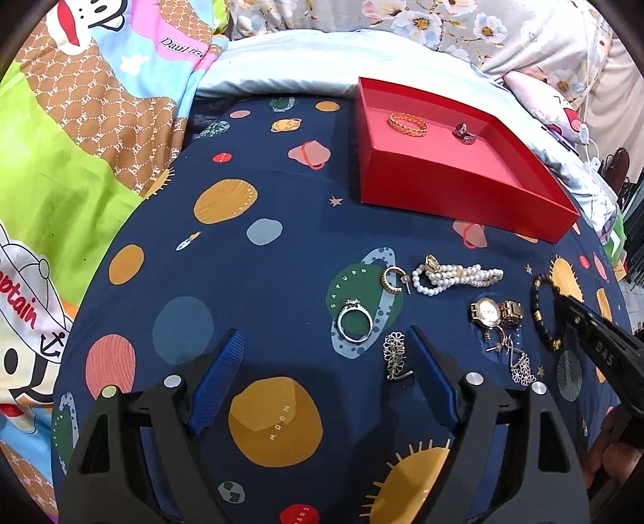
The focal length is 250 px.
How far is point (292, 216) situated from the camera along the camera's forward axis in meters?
0.176

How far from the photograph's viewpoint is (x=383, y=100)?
0.305 m

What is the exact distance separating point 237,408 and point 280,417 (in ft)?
0.072

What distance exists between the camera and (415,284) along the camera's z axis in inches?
5.87

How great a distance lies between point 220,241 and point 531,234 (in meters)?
0.284

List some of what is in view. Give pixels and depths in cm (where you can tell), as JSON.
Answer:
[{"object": "cartoon quilt", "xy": [80, 161]}, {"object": "silver ring", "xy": [355, 320]}, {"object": "gold hoop earring", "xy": [392, 279]}, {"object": "red tray", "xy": [463, 189], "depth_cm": 15.9}, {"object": "pearl bracelet", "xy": [459, 276]}, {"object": "gold watch", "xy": [495, 312], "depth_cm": 13.4}]

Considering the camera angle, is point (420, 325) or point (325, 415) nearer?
point (325, 415)

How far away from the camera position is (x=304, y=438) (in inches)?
3.82

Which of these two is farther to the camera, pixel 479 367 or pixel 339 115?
pixel 339 115

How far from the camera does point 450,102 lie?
0.941 ft

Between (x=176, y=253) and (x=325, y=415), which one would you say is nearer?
(x=325, y=415)

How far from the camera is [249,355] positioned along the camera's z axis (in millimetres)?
119

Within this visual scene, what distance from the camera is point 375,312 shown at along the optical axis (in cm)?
13.9

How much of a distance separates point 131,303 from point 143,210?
0.093m

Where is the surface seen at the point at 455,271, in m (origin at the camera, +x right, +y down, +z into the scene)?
(0.087, 0.006, 0.145)

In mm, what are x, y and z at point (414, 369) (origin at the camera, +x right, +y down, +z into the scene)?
(41, 48, 99)

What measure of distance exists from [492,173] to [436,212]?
163 millimetres

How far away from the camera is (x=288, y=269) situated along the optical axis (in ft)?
0.493
